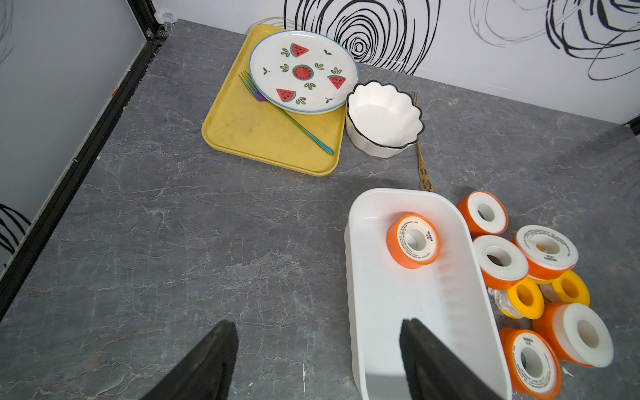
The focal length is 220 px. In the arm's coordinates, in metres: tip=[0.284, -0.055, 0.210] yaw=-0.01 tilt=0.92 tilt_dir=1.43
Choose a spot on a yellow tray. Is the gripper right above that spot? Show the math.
Yellow tray: pixel (247, 129)
Where the gripper would land: (288, 319)
Error right in the image ≈ -0.084 m
Error up in the image ≈ 0.268 m
Image right, in the arm's axes = (cos(yaw), sin(yaw)) = (cos(-0.01), sin(-0.01)) = (1.000, -0.010)
Image up, in the arm's axes = (-sin(yaw), cos(yaw)) = (0.010, 1.000)
Move = error right * image right + error up * image up = -0.084 * (1.000, -0.010) + 0.268 * (0.010, 1.000) = (-0.081, 0.269) m
New position = tip + move = (0.284, -0.055) + (-0.081, 0.269) = (0.203, 0.214) m
Length of the move = sqrt((-0.081)^2 + 0.269^2) = 0.281 m
Lined up (within 0.02 m)? 0.281 >= 0.02, so no
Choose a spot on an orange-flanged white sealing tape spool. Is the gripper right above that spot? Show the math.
Orange-flanged white sealing tape spool: pixel (412, 235)
Where the gripper would land: (288, 319)
Error right in the image ≈ 0.177 m
Error up in the image ≈ 0.106 m
Image right, in the arm's axes = (cos(yaw), sin(yaw)) = (cos(-0.01), sin(-0.01)) = (1.000, -0.010)
Image up, in the arm's axes = (-sin(yaw), cos(yaw)) = (0.010, 1.000)
Move = error right * image right + error up * image up = 0.177 * (1.000, -0.010) + 0.106 * (0.010, 1.000) = (0.178, 0.104) m
New position = tip + move = (0.284, -0.055) + (0.178, 0.104) = (0.462, 0.049) m
Length of the move = sqrt(0.178^2 + 0.104^2) = 0.206 m
Lined up (within 0.02 m)? 0.206 >= 0.02, so no
